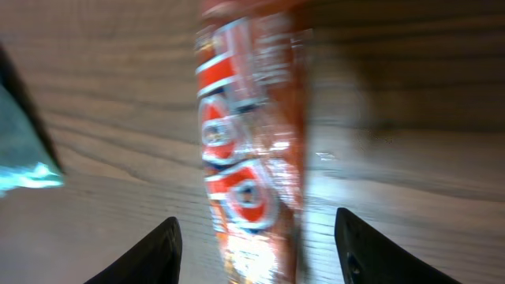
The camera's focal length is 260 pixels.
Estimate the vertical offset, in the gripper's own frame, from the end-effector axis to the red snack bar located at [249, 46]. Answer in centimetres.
6.3 up
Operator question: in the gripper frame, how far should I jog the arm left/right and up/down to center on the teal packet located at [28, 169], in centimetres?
15.7 to the left, 2.1 down
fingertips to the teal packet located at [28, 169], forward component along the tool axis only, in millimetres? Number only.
81
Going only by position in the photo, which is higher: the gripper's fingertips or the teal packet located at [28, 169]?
the teal packet located at [28, 169]
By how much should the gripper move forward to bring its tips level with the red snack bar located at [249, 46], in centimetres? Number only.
3.4
